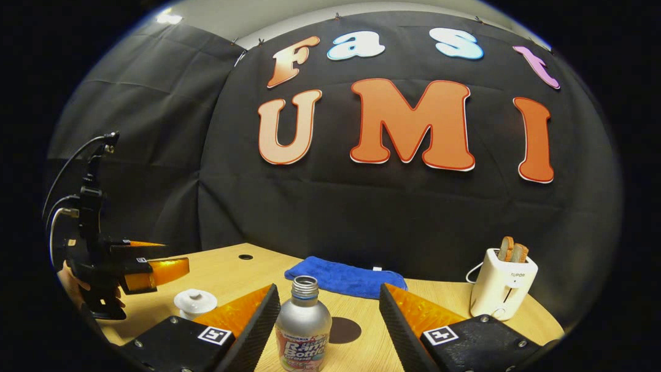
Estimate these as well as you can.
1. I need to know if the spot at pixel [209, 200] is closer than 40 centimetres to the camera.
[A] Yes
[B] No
B
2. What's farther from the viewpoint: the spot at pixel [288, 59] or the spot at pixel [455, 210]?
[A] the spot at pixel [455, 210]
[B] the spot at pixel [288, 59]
B
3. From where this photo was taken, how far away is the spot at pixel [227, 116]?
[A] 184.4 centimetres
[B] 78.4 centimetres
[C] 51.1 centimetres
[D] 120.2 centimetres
B
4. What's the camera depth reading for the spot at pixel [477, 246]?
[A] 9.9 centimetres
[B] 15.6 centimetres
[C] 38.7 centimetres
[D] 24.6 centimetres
C
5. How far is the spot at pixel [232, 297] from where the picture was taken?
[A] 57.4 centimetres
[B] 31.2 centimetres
B
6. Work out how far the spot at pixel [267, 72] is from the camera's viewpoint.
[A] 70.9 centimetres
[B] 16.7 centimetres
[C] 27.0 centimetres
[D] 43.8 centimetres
A
